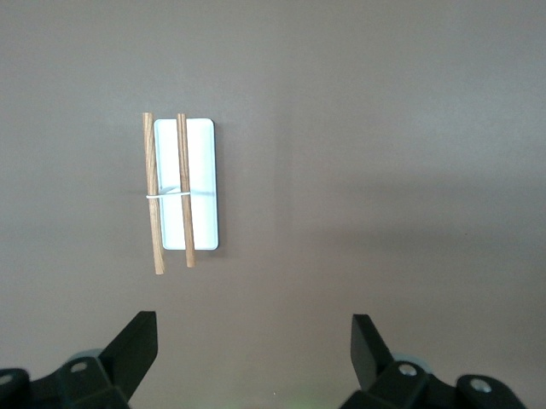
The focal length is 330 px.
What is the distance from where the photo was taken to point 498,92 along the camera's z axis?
1.829 ft

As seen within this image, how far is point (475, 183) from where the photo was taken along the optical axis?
58.5 centimetres

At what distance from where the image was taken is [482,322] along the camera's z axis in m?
0.630

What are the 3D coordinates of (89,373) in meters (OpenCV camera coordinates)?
(-0.059, 0.052, 0.103)

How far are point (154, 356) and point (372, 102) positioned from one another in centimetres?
53.4

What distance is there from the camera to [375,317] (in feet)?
2.088

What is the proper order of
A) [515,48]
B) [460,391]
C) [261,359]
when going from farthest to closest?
[261,359] → [515,48] → [460,391]

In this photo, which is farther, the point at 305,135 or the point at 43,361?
the point at 43,361

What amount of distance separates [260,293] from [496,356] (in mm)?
477

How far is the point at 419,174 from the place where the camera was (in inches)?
23.08

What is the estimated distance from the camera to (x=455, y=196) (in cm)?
59.1

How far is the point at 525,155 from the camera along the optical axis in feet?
1.882

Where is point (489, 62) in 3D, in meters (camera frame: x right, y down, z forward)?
(0.358, -0.245, 0.550)

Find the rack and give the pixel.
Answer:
[181, 192]

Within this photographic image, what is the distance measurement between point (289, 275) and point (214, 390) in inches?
11.68

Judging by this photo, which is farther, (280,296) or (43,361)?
(43,361)

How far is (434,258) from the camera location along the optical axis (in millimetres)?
612

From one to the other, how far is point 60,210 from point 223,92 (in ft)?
1.254
